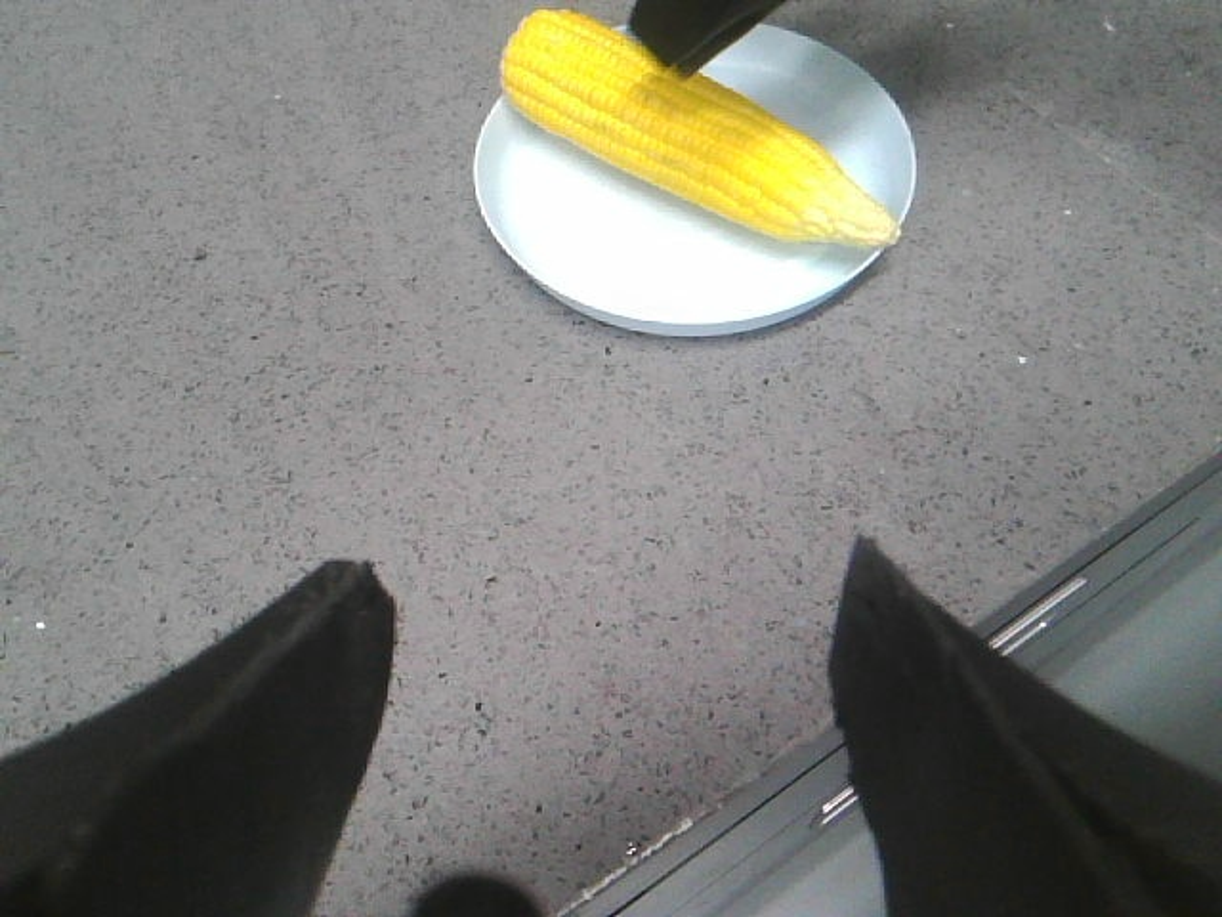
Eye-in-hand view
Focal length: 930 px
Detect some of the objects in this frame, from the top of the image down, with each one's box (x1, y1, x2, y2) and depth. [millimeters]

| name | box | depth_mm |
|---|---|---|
| yellow corn plush toy | [500, 10, 899, 246] | 376 |
| light blue plate | [474, 25, 916, 336] | 385 |

